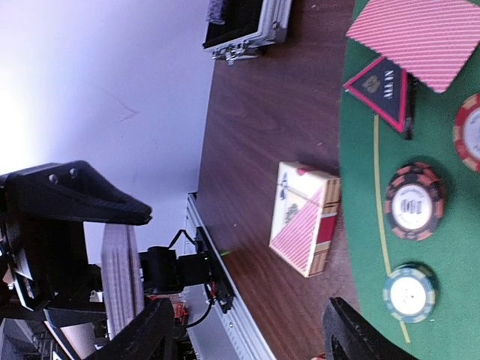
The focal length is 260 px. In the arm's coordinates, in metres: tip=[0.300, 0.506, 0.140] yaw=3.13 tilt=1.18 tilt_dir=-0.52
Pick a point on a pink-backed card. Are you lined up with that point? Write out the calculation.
Pink-backed card: at (429, 37)
Where the gripper would land if it went straight down: (404, 260)
Gap right in the image ≈ 0.039 m
Gap up in the image ≈ 0.135 m
Image right, in the arm's axes = (cos(yaw), sin(yaw)) = (cos(3.13), sin(3.13)) = (-1.000, 0.012)
Image up, in the arm's axes = (-sin(yaw), cos(yaw)) = (-0.012, -1.000)
Move = gap right × image right + gap up × image up = 0.039 × (-1.000, 0.012) + 0.135 × (-0.012, -1.000) = (-0.041, -0.135) m
New position = tip + move = (0.300, 0.506) + (-0.041, -0.135) = (0.259, 0.371) m
Distance to move = √((-0.041)² + (-0.135)²) = 0.141 m
Lined up (within 0.02 m)? 0.141 ≥ 0.02, so no
